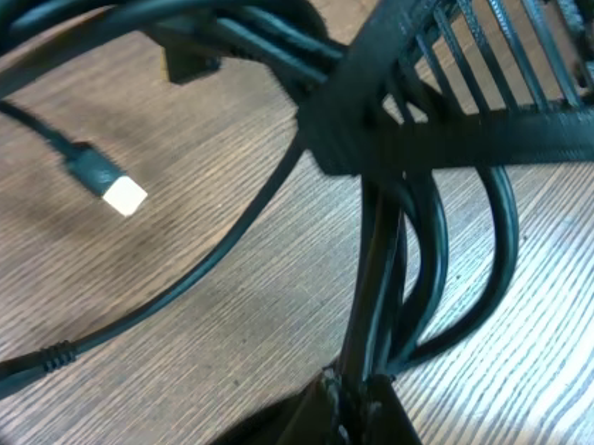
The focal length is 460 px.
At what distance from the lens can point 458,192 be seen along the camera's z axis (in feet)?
1.01

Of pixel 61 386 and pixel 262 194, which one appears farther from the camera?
pixel 262 194

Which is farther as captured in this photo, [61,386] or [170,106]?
[170,106]

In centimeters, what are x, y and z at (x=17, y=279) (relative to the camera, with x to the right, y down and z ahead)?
(-12.0, 2.5, 21.4)

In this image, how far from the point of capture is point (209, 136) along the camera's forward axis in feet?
0.84

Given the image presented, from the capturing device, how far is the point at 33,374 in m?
0.21

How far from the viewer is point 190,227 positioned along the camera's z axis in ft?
0.80

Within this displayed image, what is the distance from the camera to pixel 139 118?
245mm

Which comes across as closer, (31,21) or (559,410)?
(31,21)

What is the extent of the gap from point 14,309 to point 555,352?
0.33 m

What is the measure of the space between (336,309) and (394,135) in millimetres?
183

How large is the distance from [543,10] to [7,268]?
22.4 cm

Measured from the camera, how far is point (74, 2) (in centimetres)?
9.6

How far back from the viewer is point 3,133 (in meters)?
0.22

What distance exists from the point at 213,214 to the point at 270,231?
0.103 feet

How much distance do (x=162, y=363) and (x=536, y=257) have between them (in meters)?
0.26

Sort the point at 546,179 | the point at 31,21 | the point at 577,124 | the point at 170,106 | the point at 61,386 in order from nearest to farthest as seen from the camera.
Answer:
the point at 577,124 < the point at 31,21 < the point at 61,386 < the point at 170,106 < the point at 546,179

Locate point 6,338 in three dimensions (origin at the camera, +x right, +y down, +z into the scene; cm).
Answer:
(-12.2, 4.9, 20.9)

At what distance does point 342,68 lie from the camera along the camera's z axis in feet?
0.31

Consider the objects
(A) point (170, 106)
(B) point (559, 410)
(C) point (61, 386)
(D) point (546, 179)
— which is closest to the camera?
(C) point (61, 386)

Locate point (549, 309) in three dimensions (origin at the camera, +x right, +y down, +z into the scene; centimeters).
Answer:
(18.7, 6.5, 32.0)

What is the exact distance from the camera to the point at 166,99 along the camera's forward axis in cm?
25.1

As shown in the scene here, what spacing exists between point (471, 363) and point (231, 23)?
26.2cm
